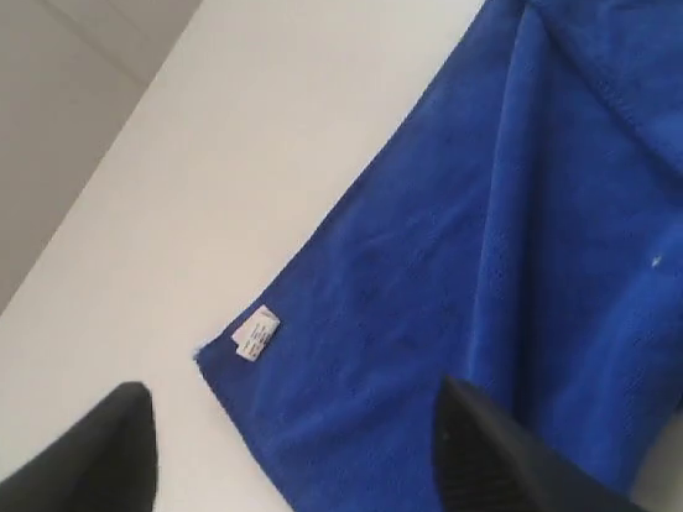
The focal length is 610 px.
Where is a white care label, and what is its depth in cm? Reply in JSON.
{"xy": [253, 335], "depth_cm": 37.9}
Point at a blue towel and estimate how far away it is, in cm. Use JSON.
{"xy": [502, 252], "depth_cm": 29.4}
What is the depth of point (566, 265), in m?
0.28
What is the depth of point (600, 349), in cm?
25.6
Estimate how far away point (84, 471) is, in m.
0.08
